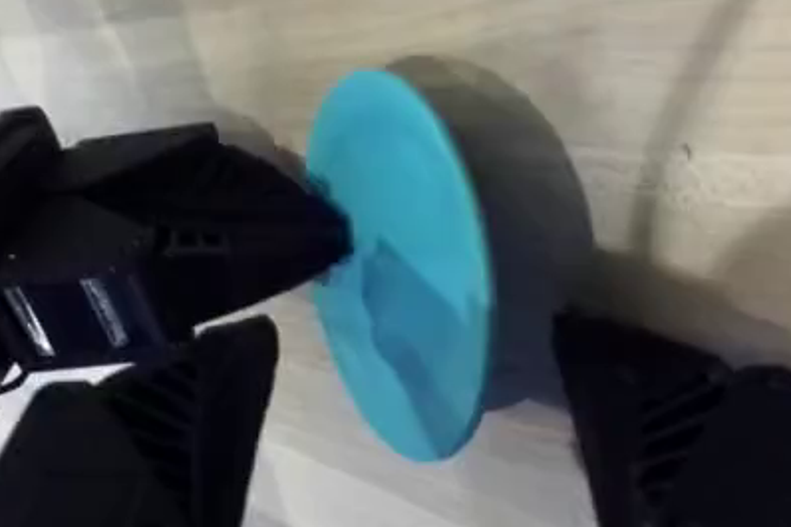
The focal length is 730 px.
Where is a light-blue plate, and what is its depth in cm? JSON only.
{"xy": [404, 299], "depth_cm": 21.6}
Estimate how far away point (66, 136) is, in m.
0.37
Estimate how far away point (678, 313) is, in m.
0.18
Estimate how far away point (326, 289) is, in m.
0.26
